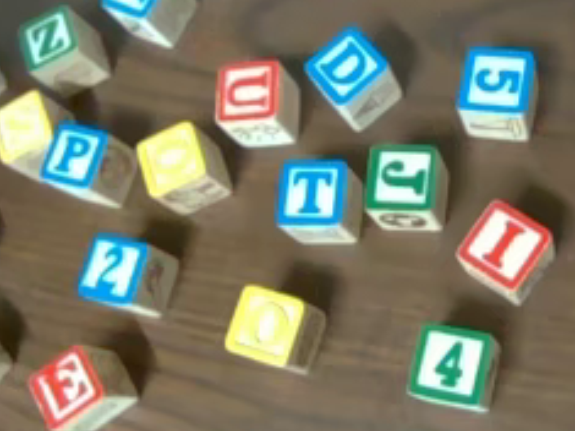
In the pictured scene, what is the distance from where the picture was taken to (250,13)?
435mm

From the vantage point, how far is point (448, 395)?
1.007ft

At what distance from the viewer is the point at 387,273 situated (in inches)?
14.33

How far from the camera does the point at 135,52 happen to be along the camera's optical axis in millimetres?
454

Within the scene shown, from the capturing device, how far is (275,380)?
0.368m

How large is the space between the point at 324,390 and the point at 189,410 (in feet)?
0.218

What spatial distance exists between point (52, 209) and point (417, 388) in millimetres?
227

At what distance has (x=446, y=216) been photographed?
0.361 m

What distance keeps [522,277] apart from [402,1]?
166 mm

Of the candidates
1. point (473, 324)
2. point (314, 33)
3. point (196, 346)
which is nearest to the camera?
point (473, 324)

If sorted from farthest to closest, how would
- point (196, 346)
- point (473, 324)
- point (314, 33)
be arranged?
point (314, 33), point (196, 346), point (473, 324)

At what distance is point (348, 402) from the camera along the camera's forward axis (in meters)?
0.352

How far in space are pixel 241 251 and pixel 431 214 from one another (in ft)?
0.332

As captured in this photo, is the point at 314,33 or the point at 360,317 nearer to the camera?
the point at 360,317

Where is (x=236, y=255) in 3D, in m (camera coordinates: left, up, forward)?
(0.023, -0.020, 0.395)

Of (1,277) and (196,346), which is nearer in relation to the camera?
(196,346)

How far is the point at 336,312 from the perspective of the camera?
0.367 metres

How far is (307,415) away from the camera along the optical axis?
1.173 ft

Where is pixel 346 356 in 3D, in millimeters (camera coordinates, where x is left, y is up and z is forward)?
(-28, -64, 359)

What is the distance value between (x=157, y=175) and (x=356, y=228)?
0.097 m

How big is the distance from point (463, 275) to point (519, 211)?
39mm

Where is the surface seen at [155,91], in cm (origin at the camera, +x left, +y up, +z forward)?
(6.7, 6.4, 44.2)
